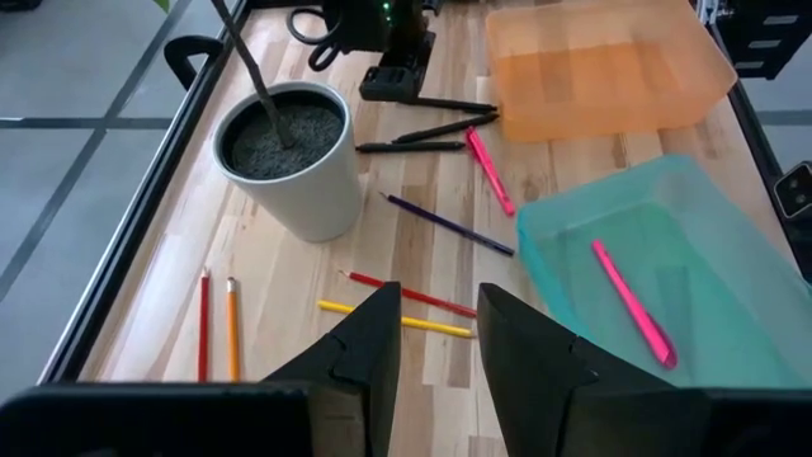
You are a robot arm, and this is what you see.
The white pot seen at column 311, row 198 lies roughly 0.30 m from the fingertips.
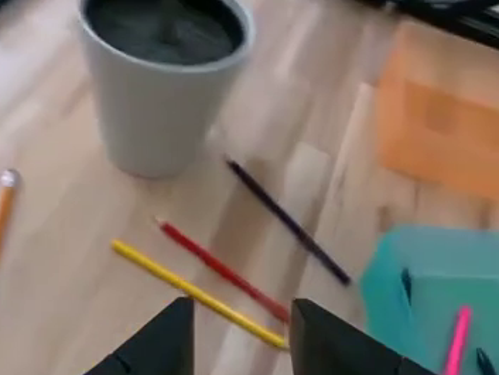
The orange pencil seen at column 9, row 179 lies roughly 0.35 m from the fingertips.
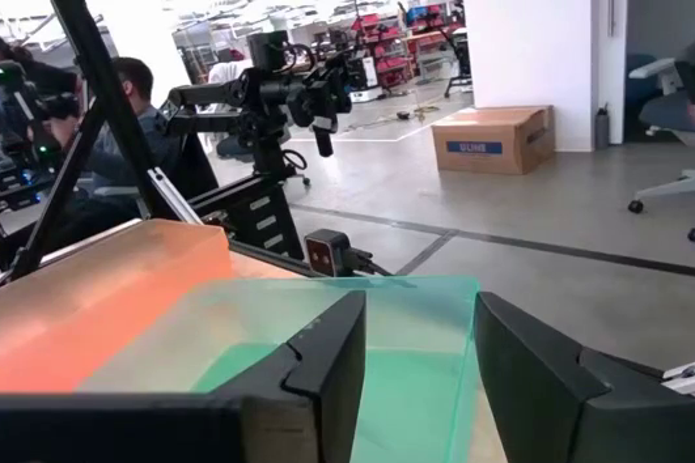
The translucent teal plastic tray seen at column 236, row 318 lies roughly 0.33 m from the fingertips.
